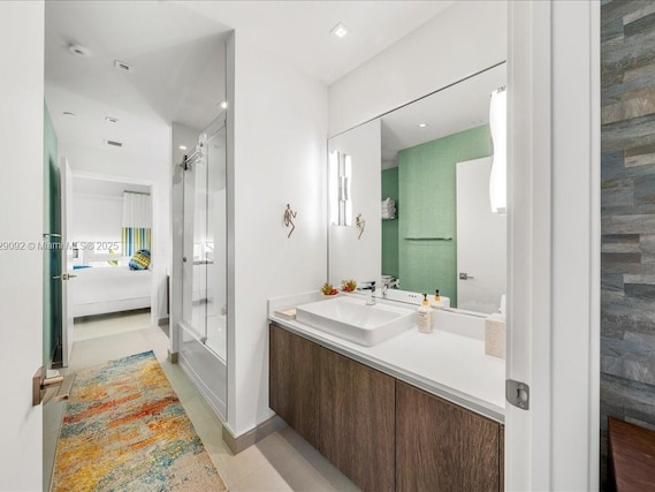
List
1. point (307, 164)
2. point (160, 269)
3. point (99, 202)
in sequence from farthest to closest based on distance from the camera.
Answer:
point (99, 202)
point (160, 269)
point (307, 164)

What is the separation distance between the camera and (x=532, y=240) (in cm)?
62

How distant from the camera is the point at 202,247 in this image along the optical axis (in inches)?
108

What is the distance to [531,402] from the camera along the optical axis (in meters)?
0.62

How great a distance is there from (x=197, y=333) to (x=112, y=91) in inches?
89.3

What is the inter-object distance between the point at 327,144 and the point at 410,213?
3.17ft

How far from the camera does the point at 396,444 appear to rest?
1151 millimetres

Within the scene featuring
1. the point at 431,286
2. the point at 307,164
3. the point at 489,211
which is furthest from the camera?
the point at 307,164

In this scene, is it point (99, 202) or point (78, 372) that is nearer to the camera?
point (78, 372)

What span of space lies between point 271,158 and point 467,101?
125 centimetres

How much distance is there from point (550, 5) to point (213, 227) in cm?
242

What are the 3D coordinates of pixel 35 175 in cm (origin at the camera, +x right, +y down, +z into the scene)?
(-68, -16, 68)

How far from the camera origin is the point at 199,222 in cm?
280

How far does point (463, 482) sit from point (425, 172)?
4.95 feet

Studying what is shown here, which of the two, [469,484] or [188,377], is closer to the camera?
[469,484]

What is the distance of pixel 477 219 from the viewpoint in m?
1.47

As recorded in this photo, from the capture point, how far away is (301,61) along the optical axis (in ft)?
6.57

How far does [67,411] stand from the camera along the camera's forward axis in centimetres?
222

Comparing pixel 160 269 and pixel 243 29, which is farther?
pixel 160 269

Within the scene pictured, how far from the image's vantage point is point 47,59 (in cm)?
203

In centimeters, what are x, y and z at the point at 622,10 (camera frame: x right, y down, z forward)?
(93, -74, 83)

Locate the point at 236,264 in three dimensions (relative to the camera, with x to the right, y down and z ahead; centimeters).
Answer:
(-57, 12, 178)

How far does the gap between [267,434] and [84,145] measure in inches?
167
